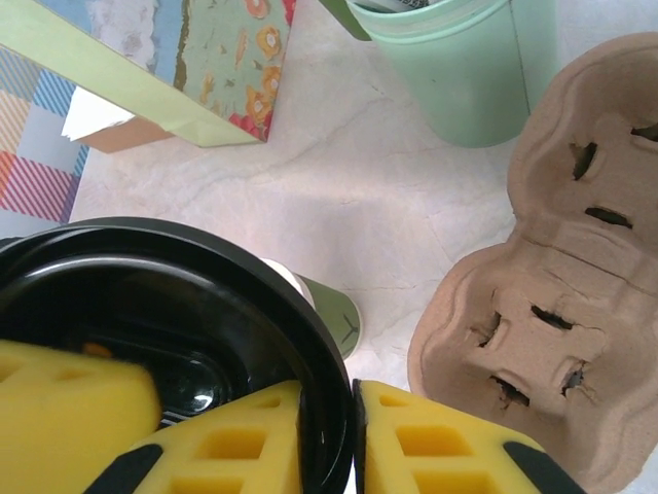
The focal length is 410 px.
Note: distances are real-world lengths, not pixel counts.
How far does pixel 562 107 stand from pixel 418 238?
15.8 cm

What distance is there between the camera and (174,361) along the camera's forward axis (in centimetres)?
10.0

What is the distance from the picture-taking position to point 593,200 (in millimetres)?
217

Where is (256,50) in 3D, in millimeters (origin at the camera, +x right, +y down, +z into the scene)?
(-72, -209, 426)

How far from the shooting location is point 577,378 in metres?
0.210

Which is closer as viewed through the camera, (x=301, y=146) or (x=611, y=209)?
(x=611, y=209)

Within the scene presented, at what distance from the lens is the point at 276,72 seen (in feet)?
1.486

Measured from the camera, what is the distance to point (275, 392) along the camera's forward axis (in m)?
0.082

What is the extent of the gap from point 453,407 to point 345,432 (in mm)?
145

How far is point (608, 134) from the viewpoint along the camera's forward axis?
0.709 ft

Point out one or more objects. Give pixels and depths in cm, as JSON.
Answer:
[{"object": "round black plastic lid", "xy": [185, 309], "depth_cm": 9.3}]

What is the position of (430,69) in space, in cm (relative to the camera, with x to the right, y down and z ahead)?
(6.2, -10.5, 23.6)

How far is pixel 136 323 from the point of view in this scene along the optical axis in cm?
9.7

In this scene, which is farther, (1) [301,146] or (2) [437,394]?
(1) [301,146]

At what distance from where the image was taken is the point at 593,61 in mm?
188

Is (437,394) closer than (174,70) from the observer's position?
Yes

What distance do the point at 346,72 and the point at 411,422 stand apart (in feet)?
1.309

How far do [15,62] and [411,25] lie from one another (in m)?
0.688
